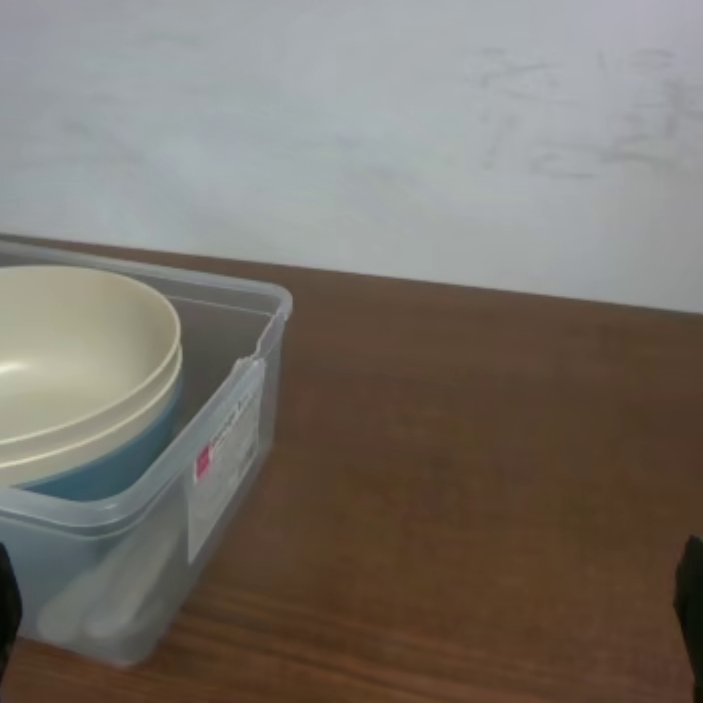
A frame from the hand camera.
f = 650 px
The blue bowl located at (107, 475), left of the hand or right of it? left
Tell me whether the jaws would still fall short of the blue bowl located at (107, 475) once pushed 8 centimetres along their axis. yes
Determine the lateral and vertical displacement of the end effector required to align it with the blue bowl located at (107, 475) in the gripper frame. left by 9.9 centimetres / down by 10.1 centimetres
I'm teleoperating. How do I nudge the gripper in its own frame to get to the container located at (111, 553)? left by 7.7 centimetres / down by 8.9 centimetres / forward by 10.1 centimetres
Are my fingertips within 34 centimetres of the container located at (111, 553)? yes
